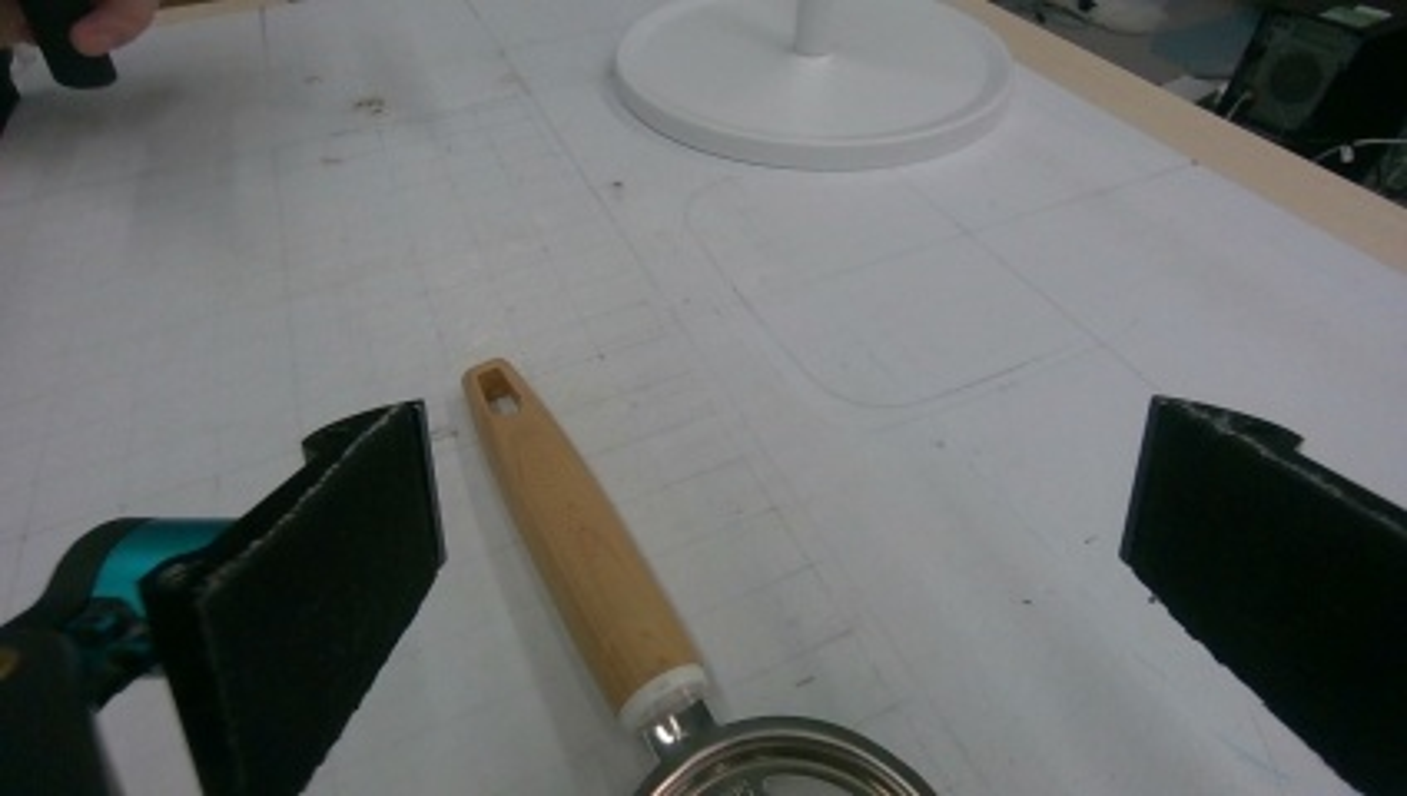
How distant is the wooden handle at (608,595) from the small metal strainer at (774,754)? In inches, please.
about 1.9 in

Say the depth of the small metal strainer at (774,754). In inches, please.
about 5.6 in

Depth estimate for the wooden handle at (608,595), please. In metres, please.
about 0.160 m

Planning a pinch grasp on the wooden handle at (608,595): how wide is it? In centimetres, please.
about 2.2 cm

